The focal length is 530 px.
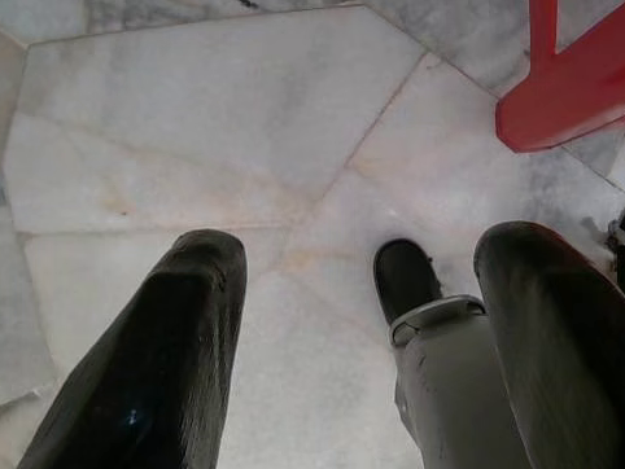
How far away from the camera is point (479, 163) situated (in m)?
0.624

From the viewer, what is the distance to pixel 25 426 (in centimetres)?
69.1

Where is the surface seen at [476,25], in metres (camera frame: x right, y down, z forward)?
(0.194, -0.248, 0.610)

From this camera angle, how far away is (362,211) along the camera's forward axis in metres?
0.639

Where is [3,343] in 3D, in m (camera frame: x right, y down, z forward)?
(-0.396, 0.140, 0.685)

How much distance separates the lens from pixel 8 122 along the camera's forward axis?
0.665 meters

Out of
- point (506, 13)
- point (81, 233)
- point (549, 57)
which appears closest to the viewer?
point (549, 57)

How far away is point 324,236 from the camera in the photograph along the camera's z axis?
0.644 metres

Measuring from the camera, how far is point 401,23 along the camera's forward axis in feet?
2.023

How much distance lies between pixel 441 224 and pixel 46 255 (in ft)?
1.625

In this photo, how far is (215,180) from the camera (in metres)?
0.649

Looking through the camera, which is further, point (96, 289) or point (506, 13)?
point (96, 289)

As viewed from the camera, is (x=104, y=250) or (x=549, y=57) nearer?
(x=549, y=57)

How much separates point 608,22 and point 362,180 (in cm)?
31.9

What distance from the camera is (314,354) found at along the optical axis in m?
0.655

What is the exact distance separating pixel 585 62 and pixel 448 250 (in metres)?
0.281

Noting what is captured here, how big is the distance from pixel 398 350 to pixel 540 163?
393mm

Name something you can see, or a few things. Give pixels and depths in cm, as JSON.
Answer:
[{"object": "marble floor", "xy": [195, 118], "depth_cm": 64.5}, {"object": "stool", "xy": [608, 65], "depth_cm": 38.2}]
